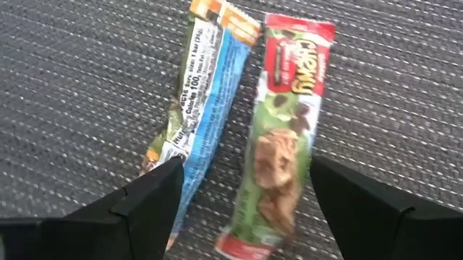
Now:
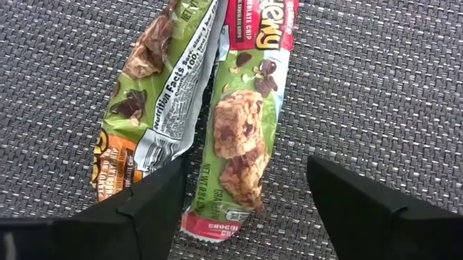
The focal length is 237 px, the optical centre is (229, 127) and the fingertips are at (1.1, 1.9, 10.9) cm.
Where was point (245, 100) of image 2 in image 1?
[282, 137]
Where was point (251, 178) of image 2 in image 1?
[286, 206]
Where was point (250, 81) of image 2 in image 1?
[287, 121]
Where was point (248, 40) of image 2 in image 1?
[285, 85]
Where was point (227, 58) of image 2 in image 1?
[266, 100]
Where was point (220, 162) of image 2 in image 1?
[259, 190]
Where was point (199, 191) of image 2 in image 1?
[238, 215]
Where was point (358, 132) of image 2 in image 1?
[375, 170]
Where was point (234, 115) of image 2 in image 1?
[272, 150]
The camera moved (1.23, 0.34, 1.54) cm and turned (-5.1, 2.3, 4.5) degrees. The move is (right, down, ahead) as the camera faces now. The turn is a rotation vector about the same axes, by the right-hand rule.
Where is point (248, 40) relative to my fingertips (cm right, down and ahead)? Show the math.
In image 1: (285, 85)
Lens distortion: small
With the camera's turn undone = (285, 85) rotated by (5.1, -2.3, -4.5) degrees = (272, 59)
Shift in x = 272 − 248 = 24 px
Pixels from centre = 272 − 229 = 43 px
Depth = (focal length × move right − pixels from centre × move ahead) / shift = (237 × 1.23 − 43 × 1.54) / 24 = (291.51 − 66.22) / 24 = 225.29 / 24 = 9.4 cm
Right of the camera = (x − centre x) × depth / focal length = (248 − 229) × 9.4 / 237 = 0.8 cm
Down from the camera = (y − centre y) × depth / focal length = (40 − 127) × 9.4 / 237 = -3.5 cm
From the fingertips = (right, down, depth) − fingertips = (0.8, -3.5, 9.4) − (1.1, 1.9, 10.9) = (-0.3, -5.4, -1.5) cm
Between the fingers? no
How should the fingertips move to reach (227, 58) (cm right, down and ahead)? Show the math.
In image 1: (266, 100)
Lens distortion: small
With the camera's turn undone = (266, 100) rotated by (5.1, -2.3, -4.5) degrees = (254, 76)
Shift in x = 254 − 227 = 27 px
Pixels from centre = 254 − 229 = 25 px
Depth = (focal length × move right − pixels from centre × move ahead) / shift = (237 × 1.23 − 25 × 1.54) / 27 = (291.51 − 38.5) / 27 = 253.01 / 27 = 9.4 cm
Right of the camera = (x − centre x) × depth / focal length = (227 − 229) × 9.4 / 237 = -0.1 cm
Down from the camera = (y − centre y) × depth / focal length = (58 − 127) × 9.4 / 237 = -2.7 cm
From the fingertips = (right, down, depth) − fingertips = (-0.1, -2.7, 9.4) − (1.1, 1.9, 10.9) = (-1.2, -4.6, -1.5) cm
Between the fingers? no
